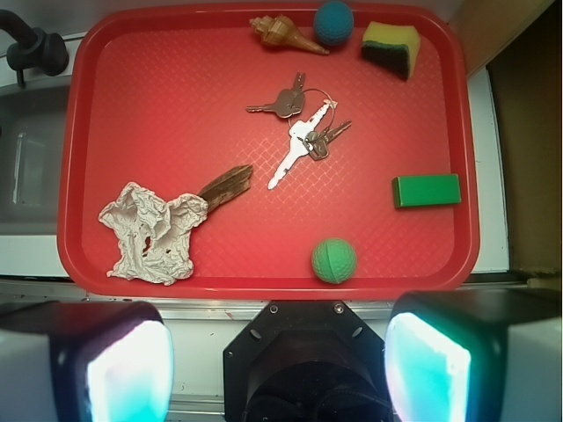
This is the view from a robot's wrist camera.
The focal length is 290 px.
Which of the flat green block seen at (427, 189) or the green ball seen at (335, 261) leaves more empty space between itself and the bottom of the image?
the flat green block

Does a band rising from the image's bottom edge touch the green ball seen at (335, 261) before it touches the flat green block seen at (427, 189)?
yes

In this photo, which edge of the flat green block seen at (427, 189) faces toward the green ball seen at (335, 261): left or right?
left

